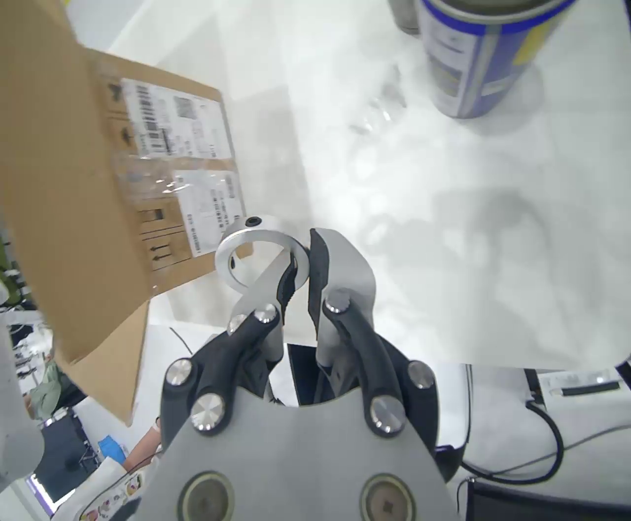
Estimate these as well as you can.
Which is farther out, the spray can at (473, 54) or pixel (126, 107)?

Pixel (126, 107)

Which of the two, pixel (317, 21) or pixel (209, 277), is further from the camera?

Pixel (209, 277)

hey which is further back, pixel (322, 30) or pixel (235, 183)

Pixel (235, 183)

